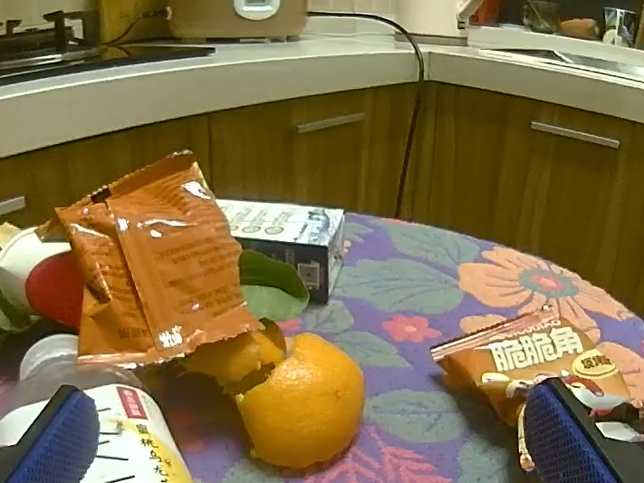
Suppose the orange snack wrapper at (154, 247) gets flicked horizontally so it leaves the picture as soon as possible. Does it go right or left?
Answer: left
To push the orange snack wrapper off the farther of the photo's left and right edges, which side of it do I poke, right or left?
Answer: left
